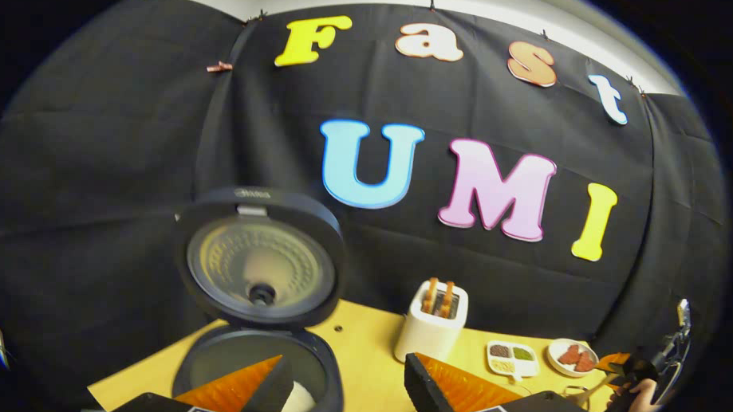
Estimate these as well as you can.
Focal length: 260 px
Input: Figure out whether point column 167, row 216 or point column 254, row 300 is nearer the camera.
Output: Point column 254, row 300
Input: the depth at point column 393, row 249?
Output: Approximately 30.6 inches
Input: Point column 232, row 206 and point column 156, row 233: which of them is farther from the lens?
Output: Point column 156, row 233
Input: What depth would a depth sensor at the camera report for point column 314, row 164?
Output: Approximately 32.6 inches
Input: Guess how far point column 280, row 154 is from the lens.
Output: Approximately 33.3 inches
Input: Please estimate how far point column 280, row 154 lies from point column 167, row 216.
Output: Approximately 19.1 inches
